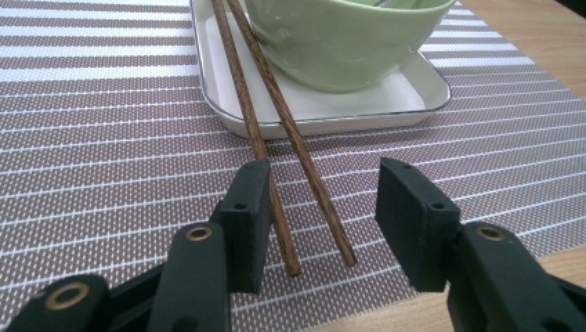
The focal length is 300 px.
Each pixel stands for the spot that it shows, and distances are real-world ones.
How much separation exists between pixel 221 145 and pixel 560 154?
219 millimetres

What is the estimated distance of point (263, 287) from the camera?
117 millimetres

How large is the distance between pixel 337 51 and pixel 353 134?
0.048 metres

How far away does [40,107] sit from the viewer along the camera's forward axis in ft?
0.499

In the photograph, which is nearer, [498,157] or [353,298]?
[353,298]

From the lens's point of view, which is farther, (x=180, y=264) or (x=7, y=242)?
(x=7, y=242)

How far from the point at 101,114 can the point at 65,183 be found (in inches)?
1.71

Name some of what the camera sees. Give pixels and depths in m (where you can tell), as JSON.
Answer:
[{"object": "white square tray", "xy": [386, 109]}, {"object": "pale green bowl", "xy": [339, 42], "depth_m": 0.144}, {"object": "striped placemat", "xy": [104, 118], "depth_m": 0.154}]

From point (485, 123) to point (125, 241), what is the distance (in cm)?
22.5

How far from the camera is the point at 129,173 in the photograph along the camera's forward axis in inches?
5.39

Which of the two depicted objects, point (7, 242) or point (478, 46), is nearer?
point (7, 242)

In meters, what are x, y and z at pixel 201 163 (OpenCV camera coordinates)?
(-0.045, -0.001, 0.147)

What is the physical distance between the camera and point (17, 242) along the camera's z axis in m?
0.112

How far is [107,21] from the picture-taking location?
0.676 ft

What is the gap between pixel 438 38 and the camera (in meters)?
0.274

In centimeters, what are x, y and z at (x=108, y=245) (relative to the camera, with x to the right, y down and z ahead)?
(-7.2, 3.1, 11.6)

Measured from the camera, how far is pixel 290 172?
6.00 inches

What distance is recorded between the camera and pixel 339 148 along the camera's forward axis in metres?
0.167
